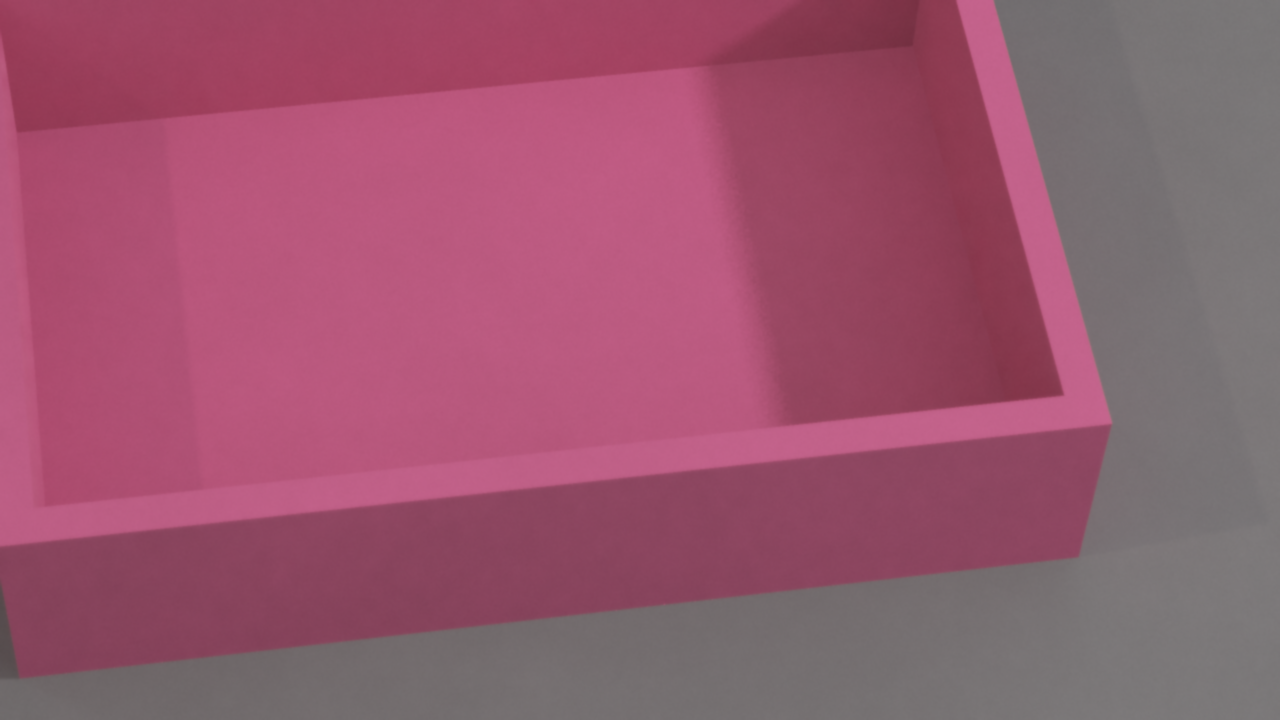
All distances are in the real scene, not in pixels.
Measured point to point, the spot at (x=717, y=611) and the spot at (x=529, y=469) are 0.04 m apart.
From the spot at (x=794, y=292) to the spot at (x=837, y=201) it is 0.02 m.
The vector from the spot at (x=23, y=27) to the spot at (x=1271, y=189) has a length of 0.20 m.
